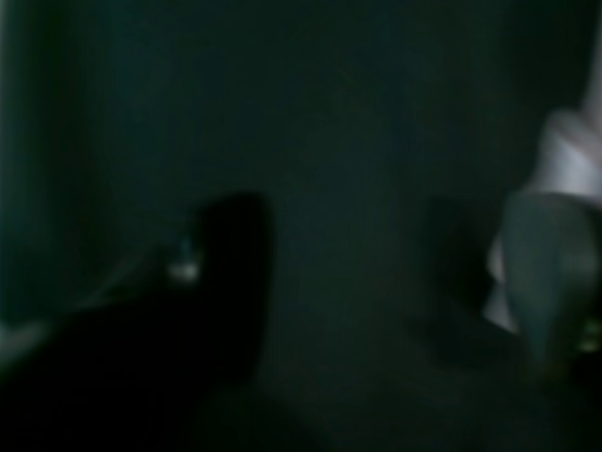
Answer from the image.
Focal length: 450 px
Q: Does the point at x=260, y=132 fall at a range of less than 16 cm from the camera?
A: No
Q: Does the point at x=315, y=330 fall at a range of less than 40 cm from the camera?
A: Yes
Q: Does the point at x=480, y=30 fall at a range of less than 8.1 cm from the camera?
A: No
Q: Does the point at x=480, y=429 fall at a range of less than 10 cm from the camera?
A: No
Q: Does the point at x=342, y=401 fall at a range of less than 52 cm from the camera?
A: Yes
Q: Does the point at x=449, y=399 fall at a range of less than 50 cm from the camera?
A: Yes
